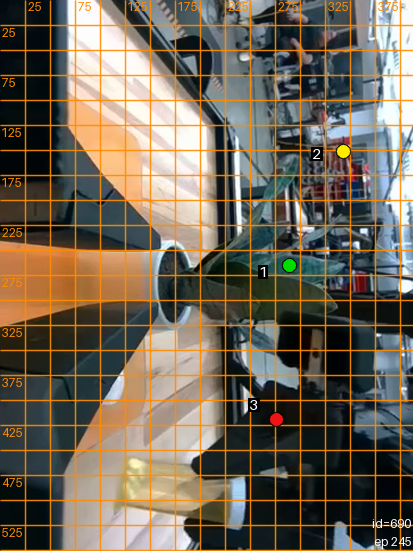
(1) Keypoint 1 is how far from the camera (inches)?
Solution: about 14.2 in
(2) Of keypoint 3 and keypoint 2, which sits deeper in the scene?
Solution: keypoint 2
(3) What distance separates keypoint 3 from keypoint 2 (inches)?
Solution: about 202.9 in
